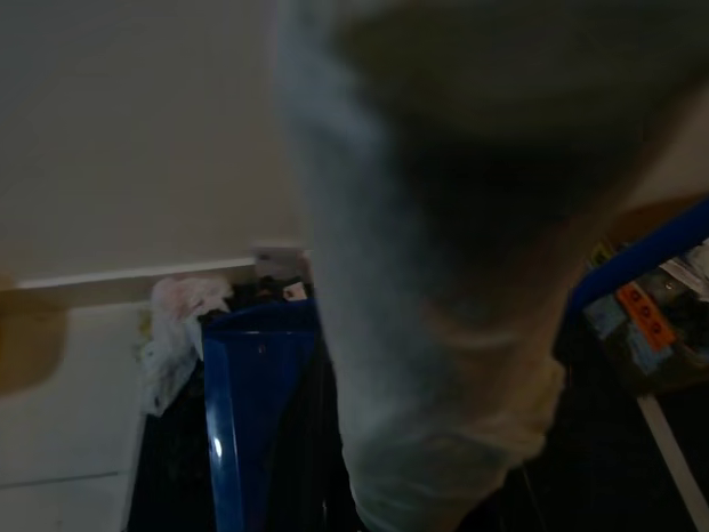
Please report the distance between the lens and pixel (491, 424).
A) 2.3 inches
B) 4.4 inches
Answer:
A)
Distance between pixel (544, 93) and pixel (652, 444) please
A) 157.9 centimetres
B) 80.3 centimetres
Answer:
B)
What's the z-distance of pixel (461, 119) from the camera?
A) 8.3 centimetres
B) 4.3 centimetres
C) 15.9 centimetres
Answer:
B)
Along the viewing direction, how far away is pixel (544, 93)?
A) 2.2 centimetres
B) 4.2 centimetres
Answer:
B)
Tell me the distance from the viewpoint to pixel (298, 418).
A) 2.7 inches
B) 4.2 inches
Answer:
A)
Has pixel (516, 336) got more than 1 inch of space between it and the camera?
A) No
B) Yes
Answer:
B)
